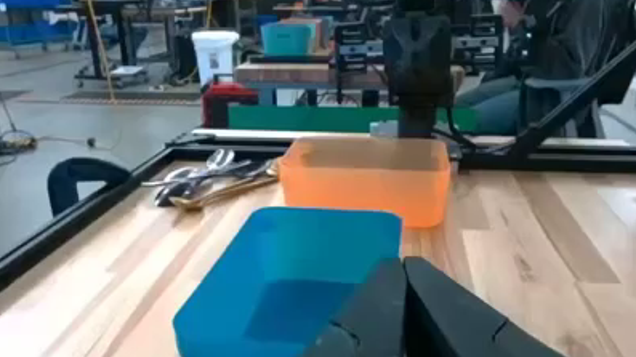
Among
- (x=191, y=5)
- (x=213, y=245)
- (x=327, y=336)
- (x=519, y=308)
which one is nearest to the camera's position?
(x=327, y=336)

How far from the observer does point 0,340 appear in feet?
1.329

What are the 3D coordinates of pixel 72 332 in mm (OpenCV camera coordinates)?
(-188, 119, 410)

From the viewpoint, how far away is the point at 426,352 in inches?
3.14

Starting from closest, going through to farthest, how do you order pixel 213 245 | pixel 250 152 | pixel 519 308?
pixel 519 308 → pixel 213 245 → pixel 250 152

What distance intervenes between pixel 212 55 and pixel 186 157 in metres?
4.435

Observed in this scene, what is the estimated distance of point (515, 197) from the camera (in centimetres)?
63.3

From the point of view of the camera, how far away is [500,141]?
2.645 feet

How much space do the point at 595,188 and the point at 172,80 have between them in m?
5.342

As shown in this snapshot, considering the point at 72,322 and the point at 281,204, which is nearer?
the point at 72,322

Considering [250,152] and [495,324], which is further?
[250,152]

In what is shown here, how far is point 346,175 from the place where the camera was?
0.533m

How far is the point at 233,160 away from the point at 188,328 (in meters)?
0.498

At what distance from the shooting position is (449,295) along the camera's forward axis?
0.271 feet

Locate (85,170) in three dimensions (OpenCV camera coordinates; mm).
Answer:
(-287, -10, 667)

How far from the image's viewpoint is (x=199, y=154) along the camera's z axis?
2.647 feet

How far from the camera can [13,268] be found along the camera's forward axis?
1.625 feet

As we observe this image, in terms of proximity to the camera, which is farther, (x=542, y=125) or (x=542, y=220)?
(x=542, y=125)

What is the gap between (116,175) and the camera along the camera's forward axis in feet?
2.206

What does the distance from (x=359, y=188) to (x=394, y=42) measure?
16.7 cm

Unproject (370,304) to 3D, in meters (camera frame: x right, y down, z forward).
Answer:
(0.008, 0.020, 0.080)

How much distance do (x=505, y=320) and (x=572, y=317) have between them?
37.8 cm

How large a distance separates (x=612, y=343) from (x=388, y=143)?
33.9cm
